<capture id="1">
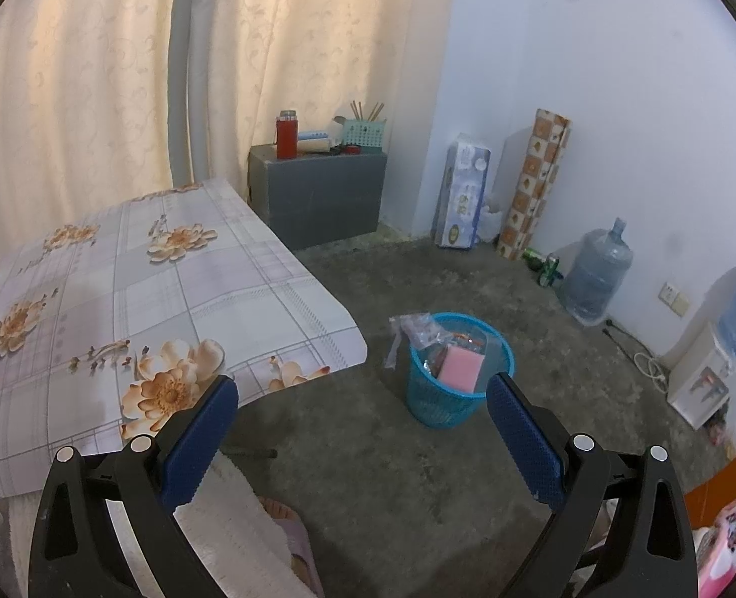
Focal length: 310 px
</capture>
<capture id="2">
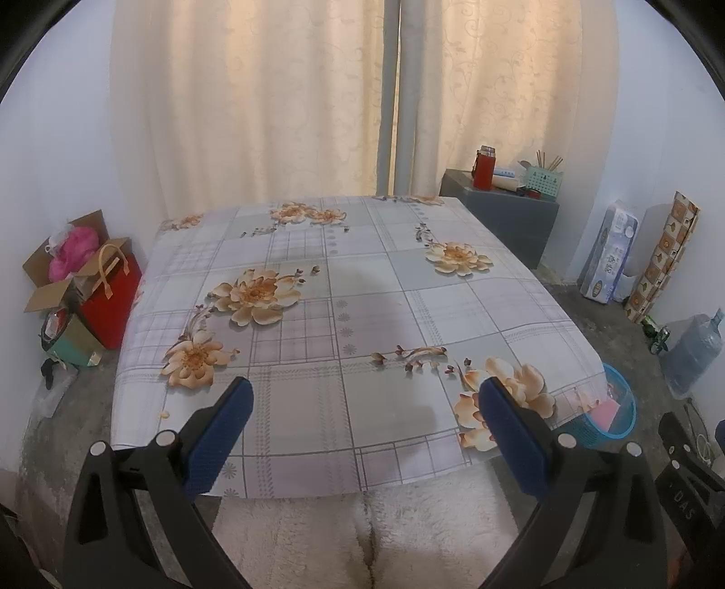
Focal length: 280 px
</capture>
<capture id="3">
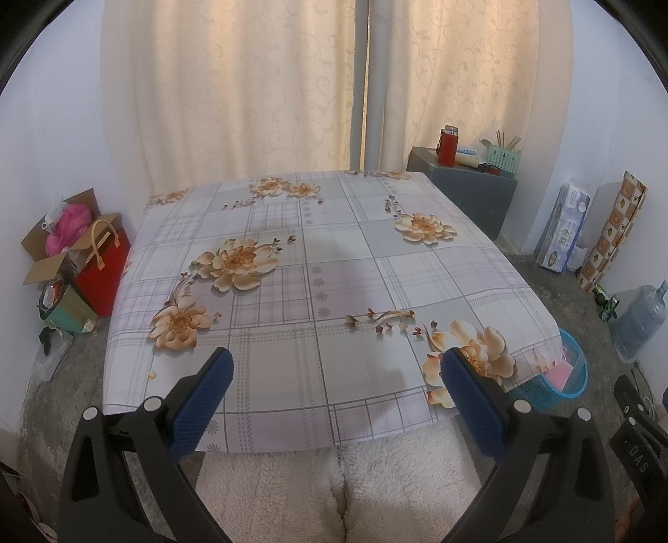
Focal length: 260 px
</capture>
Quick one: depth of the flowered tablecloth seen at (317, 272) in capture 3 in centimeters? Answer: 34.5 cm
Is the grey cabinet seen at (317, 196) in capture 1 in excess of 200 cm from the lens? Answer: nope
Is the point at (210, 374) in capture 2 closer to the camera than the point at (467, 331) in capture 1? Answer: yep
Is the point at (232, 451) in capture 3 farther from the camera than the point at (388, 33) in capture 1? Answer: nope
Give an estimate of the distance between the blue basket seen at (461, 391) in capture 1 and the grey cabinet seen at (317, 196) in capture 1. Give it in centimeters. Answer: 91.5 cm
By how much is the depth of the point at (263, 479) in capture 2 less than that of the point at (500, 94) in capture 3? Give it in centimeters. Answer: 72.2 cm
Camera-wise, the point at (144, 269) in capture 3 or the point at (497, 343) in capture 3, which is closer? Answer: the point at (497, 343) in capture 3
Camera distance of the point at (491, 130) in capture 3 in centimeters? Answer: 107.5 cm
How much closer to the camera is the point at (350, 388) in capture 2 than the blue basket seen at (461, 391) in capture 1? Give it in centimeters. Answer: 33.6 cm
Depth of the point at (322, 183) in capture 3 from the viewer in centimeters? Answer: 55.5 cm
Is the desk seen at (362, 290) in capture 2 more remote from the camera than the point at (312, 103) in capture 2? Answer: nope
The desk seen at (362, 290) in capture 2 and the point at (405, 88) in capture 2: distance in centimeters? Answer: 94.4 cm
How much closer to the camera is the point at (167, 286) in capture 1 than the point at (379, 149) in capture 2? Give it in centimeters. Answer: 73.7 cm
